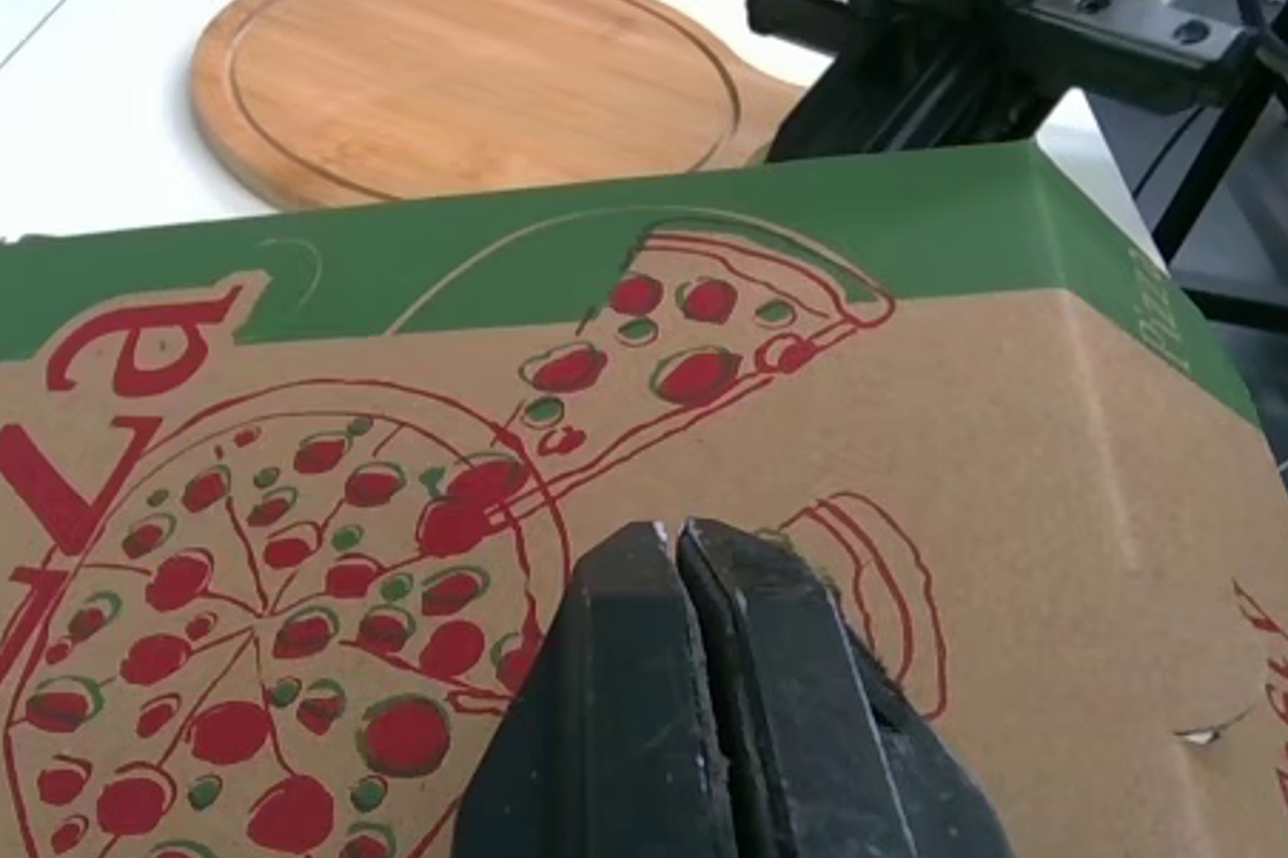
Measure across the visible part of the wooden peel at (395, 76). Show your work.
True span ≈ 19.6 cm
Edges: (196, 96), (723, 45)
Apparent span = √((723 − 196)² + (96 − 45)²) = 529 px
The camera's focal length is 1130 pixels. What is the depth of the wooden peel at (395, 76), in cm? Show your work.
Depth = focal length × true span ÷ apparent span = 1130 × 19.6 ÷ 529 = 41.9 cm
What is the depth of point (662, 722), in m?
0.07
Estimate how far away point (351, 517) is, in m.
0.14
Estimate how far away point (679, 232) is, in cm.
16.2
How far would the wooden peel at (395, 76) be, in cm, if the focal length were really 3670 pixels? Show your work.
Depth = focal length × true span ÷ apparent span = 3670 × 19.6 ÷ 529 = 136.0 cm
